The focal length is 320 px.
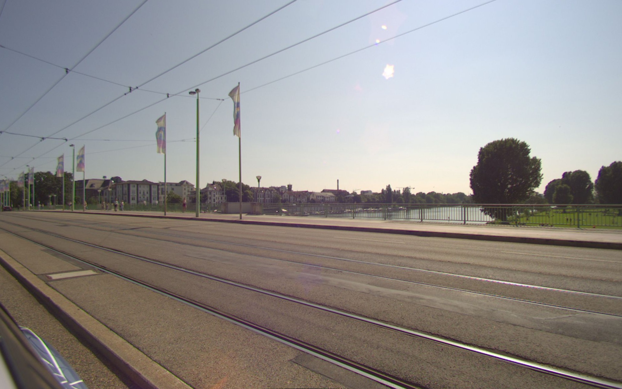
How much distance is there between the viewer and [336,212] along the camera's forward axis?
77.7 feet

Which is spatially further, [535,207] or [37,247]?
[535,207]

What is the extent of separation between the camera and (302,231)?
16.7m

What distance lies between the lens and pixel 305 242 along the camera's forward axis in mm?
11768

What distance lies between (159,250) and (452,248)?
8.72 meters

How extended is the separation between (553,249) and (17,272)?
1403 centimetres

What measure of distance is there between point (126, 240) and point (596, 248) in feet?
52.2

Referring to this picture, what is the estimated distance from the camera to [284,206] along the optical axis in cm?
2734

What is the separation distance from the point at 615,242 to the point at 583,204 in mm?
5427

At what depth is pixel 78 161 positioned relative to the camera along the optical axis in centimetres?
4877

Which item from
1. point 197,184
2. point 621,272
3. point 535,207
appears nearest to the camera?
point 621,272

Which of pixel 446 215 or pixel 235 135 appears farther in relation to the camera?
pixel 235 135

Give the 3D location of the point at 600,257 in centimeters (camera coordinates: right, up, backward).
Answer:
(758, -161, -833)

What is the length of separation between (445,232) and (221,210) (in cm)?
2397

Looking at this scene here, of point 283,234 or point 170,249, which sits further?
point 283,234

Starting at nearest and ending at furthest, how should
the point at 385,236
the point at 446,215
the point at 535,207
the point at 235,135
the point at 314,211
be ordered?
the point at 385,236, the point at 535,207, the point at 446,215, the point at 235,135, the point at 314,211

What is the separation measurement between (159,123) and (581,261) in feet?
107

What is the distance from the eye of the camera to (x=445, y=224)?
17360 mm

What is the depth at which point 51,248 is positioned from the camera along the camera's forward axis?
10050 mm

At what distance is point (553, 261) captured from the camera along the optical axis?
305 inches

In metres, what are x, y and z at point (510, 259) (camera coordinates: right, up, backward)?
(5.08, -1.60, -8.03)

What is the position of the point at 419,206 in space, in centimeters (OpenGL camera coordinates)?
(691, -77, -1970)

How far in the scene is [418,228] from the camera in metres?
15.6
